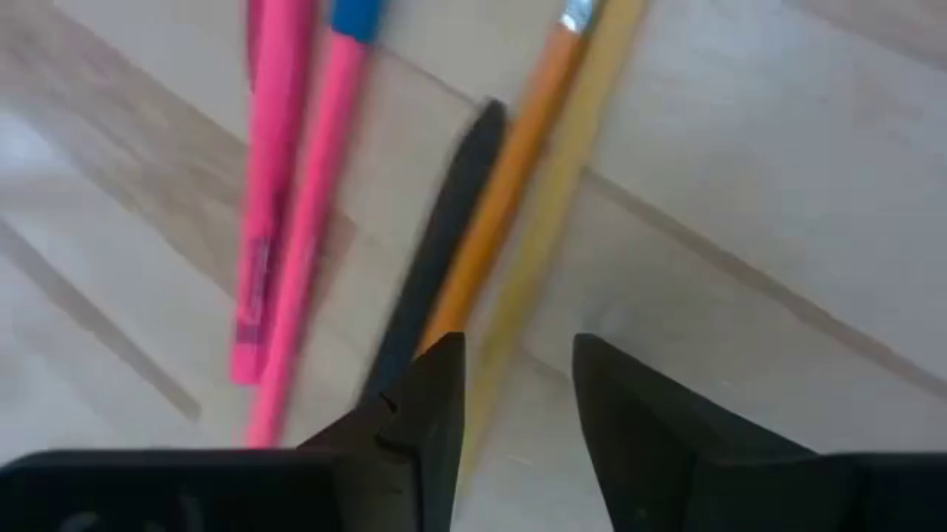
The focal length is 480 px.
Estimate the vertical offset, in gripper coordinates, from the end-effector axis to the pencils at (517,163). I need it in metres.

up by 0.04 m

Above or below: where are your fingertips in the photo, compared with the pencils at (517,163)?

below

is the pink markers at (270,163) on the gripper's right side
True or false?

false

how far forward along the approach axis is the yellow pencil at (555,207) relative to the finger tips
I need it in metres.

0.01 m

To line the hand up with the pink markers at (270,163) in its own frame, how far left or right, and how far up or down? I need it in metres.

left by 0.07 m, up by 0.04 m

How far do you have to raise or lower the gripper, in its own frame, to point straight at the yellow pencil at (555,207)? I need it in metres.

up by 0.03 m

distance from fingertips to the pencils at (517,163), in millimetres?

43 mm

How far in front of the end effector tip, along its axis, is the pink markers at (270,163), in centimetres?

4 cm

